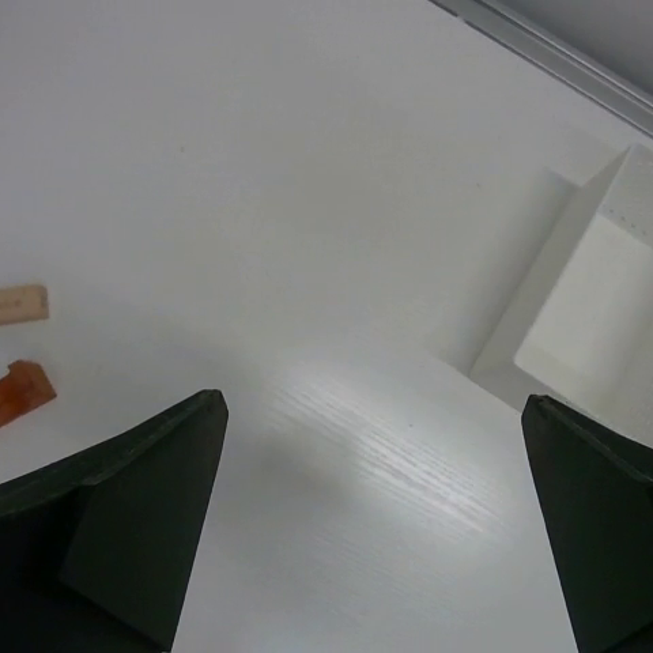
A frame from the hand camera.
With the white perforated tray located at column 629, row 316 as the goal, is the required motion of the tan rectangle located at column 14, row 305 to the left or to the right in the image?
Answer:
right
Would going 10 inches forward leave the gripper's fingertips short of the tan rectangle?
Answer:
nope
